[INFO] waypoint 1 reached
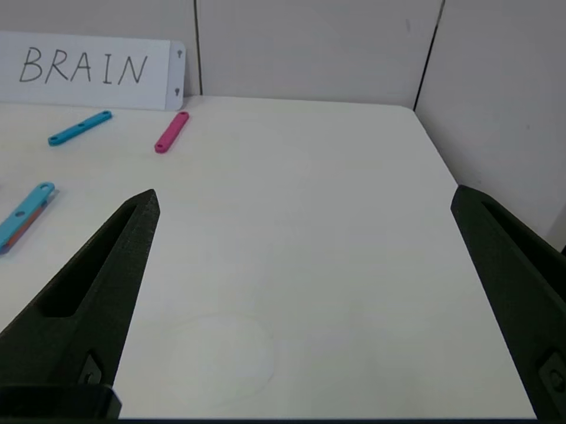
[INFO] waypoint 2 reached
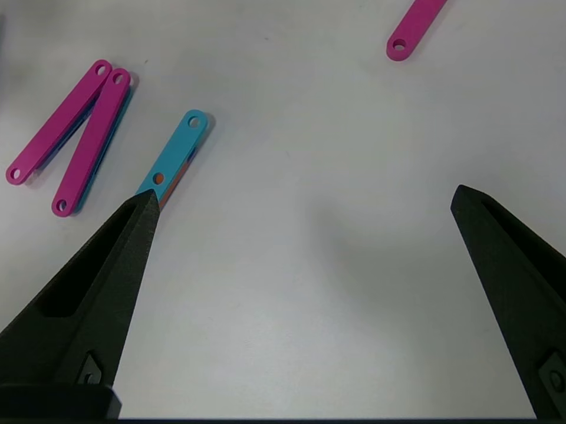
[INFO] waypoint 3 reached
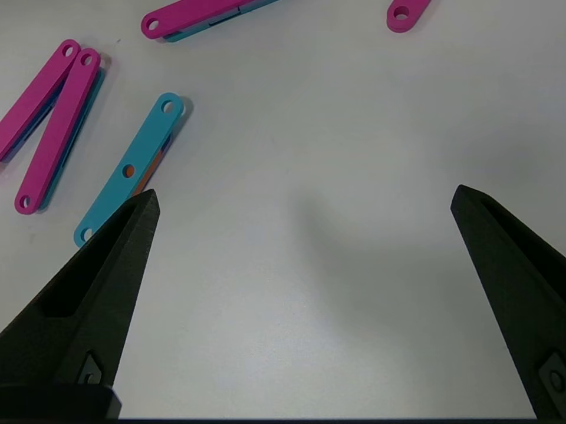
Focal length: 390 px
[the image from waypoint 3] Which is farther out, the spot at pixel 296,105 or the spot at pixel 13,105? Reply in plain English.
The spot at pixel 13,105 is further away.
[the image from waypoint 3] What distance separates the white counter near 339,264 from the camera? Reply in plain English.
Its depth is about 22.0 centimeters.
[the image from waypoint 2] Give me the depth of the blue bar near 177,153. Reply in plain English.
Depth: 28.4 centimeters.
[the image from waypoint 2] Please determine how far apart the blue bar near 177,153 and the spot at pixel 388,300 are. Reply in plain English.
They're about 18.1 centimeters apart.
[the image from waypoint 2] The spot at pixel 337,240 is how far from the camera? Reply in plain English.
25.9 centimeters, roughly.
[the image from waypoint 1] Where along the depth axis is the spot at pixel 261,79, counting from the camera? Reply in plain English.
The depth is 69.4 centimeters.
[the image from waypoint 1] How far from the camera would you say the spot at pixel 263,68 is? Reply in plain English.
68.1 centimeters.
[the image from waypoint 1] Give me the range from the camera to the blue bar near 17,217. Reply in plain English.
I'd say 40.5 centimeters.
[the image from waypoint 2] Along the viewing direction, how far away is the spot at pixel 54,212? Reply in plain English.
29.8 centimeters.
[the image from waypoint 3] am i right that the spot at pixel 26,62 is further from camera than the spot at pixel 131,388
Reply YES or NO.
YES
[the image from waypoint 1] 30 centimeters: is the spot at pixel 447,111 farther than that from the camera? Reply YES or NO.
YES
